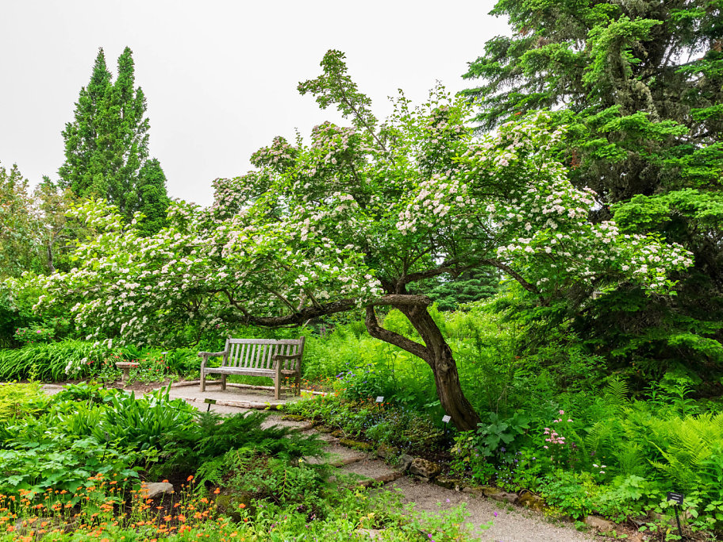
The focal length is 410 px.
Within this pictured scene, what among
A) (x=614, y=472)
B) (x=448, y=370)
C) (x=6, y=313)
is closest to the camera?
(x=614, y=472)

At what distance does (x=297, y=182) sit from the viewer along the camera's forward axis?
17.5 ft

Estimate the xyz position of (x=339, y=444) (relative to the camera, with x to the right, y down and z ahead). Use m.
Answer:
(-0.30, 2.36, 5.52)

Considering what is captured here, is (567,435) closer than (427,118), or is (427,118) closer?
(567,435)

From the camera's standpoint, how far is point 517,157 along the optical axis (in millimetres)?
4210

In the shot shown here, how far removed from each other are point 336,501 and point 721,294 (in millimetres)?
6456

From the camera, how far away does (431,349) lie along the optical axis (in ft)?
18.2

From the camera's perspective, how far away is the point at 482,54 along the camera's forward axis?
898cm

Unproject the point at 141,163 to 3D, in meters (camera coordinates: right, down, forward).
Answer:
(-13.02, -6.40, 24.28)

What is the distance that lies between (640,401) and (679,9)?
260 inches

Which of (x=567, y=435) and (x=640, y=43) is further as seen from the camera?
(x=640, y=43)

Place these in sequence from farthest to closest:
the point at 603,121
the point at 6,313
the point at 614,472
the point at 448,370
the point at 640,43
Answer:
the point at 6,313, the point at 640,43, the point at 603,121, the point at 448,370, the point at 614,472

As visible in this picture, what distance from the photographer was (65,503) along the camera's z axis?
3024 millimetres

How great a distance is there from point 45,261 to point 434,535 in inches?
645

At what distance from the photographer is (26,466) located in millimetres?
3299

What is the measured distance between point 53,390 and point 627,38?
36.9 ft

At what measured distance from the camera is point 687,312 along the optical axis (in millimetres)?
6073

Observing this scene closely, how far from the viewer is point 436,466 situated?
473 centimetres

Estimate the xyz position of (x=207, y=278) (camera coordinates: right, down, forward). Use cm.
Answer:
(-148, 8, 394)

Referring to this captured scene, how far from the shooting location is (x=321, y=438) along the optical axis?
5.69 m

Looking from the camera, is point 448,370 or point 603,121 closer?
point 448,370

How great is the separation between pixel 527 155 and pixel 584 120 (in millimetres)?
2591

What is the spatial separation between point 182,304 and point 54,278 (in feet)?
4.29
